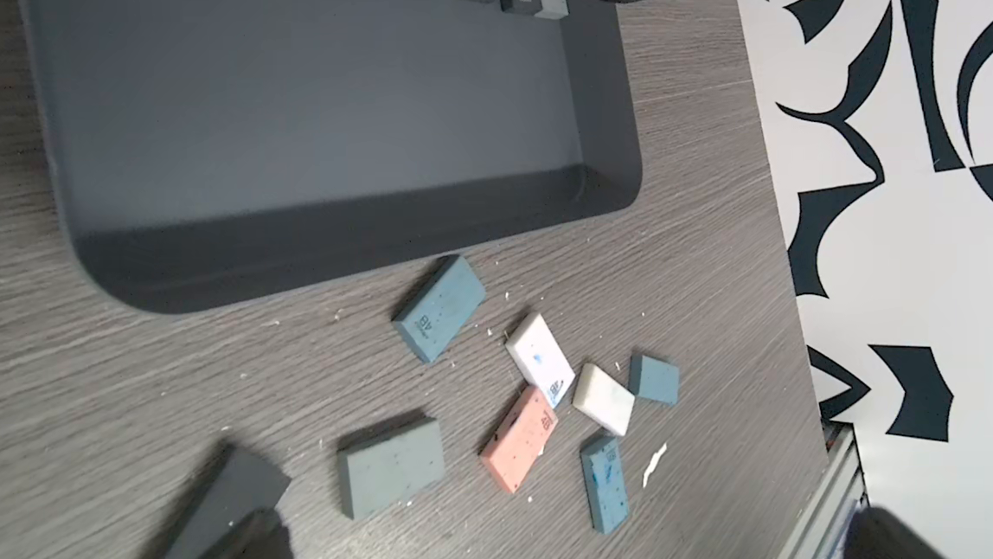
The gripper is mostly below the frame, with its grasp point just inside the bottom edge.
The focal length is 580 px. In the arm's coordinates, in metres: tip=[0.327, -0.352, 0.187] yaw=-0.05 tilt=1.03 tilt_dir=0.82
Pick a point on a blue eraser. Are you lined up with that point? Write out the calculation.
Blue eraser: at (429, 325)
Spot straight below the gripper: (207, 452)
Error right in the picture ≈ 0.084 m
Error up in the picture ≈ 0.046 m
Picture right, in the arm's axes = (cos(yaw), sin(yaw)) = (cos(-0.05), sin(-0.05)) = (0.999, -0.050)
Picture up, in the arm's axes = (-sin(yaw), cos(yaw)) = (0.050, 0.999)
Move = error right × picture right + error up × picture up = 0.084 × (0.999, -0.050) + 0.046 × (0.050, 0.999) = (0.086, 0.042) m
Target = tip + move = (0.327, -0.352) + (0.086, 0.042) = (0.413, -0.310) m
Length of the move = √(0.086² + 0.042²) = 0.096 m
Lined up (within 0.02 m)? 0.096 ≥ 0.02, so no
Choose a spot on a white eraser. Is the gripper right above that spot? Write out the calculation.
White eraser: at (533, 347)
Spot straight below the gripper: (207, 452)
Error right in the picture ≈ 0.154 m
Error up in the picture ≈ 0.039 m
Picture right, in the arm's axes = (cos(yaw), sin(yaw)) = (cos(-0.05), sin(-0.05)) = (0.999, -0.050)
Picture up, in the arm's axes = (-sin(yaw), cos(yaw)) = (0.050, 0.999)
Move = error right × picture right + error up × picture up = 0.154 × (0.999, -0.050) + 0.039 × (0.050, 0.999) = (0.156, 0.031) m
Target = tip + move = (0.327, -0.352) + (0.156, 0.031) = (0.483, -0.321) m
Length of the move = √(0.156² + 0.031²) = 0.159 m
Lined up (within 0.02 m)? 0.159 ≥ 0.02, so no
